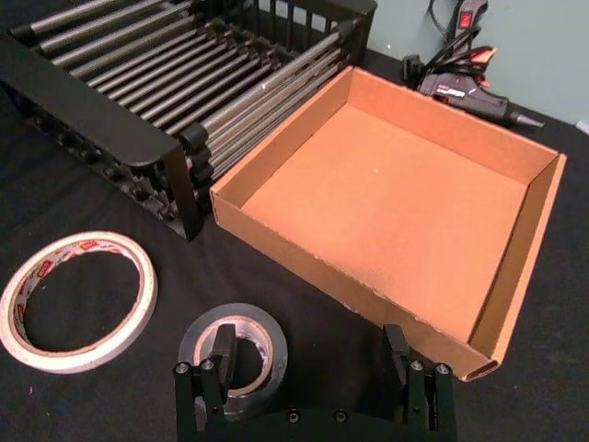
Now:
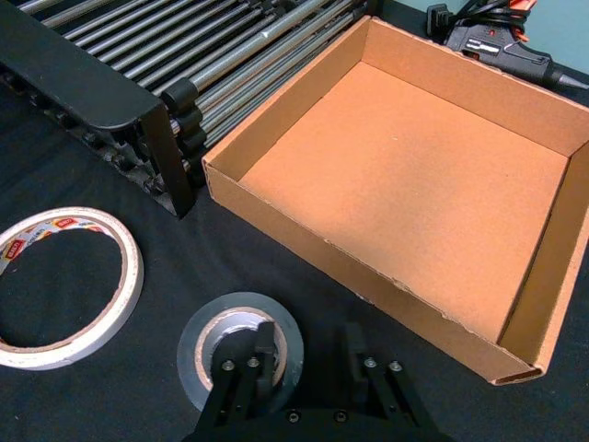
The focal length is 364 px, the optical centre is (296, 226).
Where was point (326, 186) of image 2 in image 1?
[316, 212]
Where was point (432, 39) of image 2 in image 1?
[406, 85]
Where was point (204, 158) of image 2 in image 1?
[212, 189]
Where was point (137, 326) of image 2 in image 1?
[152, 334]
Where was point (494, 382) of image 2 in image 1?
[464, 379]
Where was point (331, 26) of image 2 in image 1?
[320, 75]
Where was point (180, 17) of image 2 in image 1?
[188, 66]
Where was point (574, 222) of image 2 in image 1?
[528, 239]
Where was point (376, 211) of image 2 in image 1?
[361, 233]
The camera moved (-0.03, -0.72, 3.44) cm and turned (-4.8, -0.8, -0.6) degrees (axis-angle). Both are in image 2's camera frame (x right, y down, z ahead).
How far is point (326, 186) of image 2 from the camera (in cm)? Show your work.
In image 1: (316, 212)
Lens distortion: small
Corrected for the turn = (316, 212) rotated by (4.8, 0.8, 0.6) degrees = (322, 182)
Parallax in x = 322 − 326 = -4 px, too small to triangulate
Depth ≈ 25.3 cm
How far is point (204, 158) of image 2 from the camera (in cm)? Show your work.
In image 1: (212, 189)
Lens distortion: small
Corrected for the turn = (212, 189) rotated by (4.8, 0.8, 0.6) degrees = (217, 157)
Parallax in x = 217 − 204 = 13 px
Pixels from centre = 217 − 296 = -79 px
Depth = (focal length × move right − pixels from centre × move ahead) ÷ parallax = (364 × (-0.03) − (-79) × 3.44) ÷ 13 = (-10.92 − (-271.76)) ÷ 13 = 260.84 ÷ 13 = 20.1 cm
